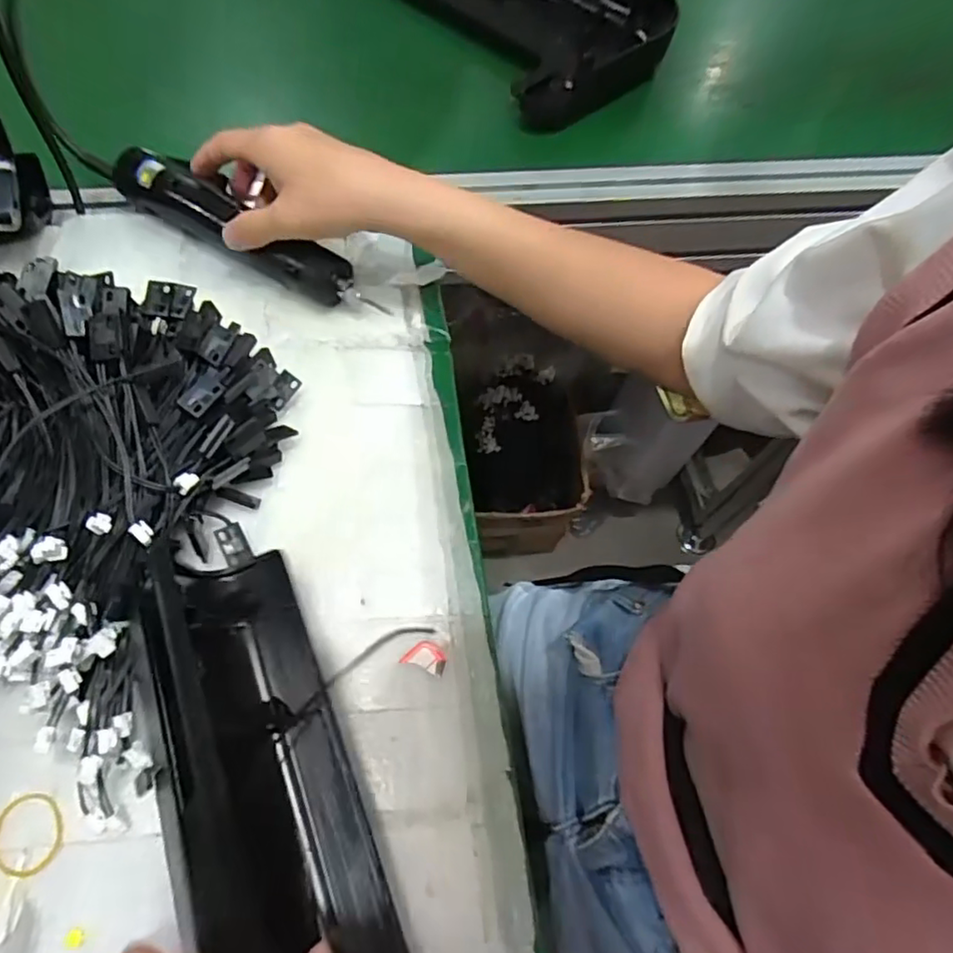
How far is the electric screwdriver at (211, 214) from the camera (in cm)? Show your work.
Opposite edges: (116, 161), (353, 284)
True size across the view: about 18.3 cm
Size in the image = sqrt((353 - 116)^2 + (284 - 161)^2) = 267 px
Focal length: about 630 px
Depth = focal length * true size / size in the image = 630 * 18.3 / 267 = 43.2 cm
